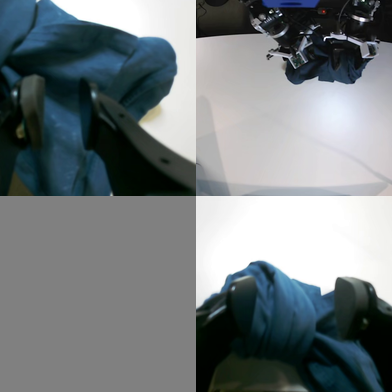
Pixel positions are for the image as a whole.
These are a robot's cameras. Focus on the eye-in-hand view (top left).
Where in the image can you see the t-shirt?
(63,151)

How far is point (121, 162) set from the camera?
2.92 inches

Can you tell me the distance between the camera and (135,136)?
7.1cm

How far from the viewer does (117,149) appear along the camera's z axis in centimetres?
7.7

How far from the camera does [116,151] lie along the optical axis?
0.078 m
